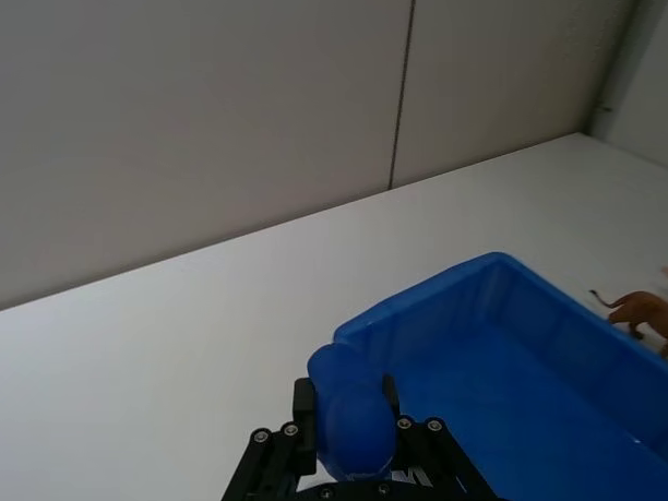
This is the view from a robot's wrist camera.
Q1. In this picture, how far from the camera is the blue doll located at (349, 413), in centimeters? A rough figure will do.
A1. Approximately 15 centimeters.

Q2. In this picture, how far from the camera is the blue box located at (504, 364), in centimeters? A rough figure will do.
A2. Approximately 36 centimeters.

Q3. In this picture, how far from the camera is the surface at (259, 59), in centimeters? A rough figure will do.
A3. Approximately 40 centimeters.

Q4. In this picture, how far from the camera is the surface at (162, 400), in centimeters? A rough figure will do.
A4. Approximately 33 centimeters.

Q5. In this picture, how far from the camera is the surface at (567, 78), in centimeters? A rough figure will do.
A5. Approximately 68 centimeters.

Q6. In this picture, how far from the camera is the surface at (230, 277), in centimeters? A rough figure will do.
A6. Approximately 44 centimeters.

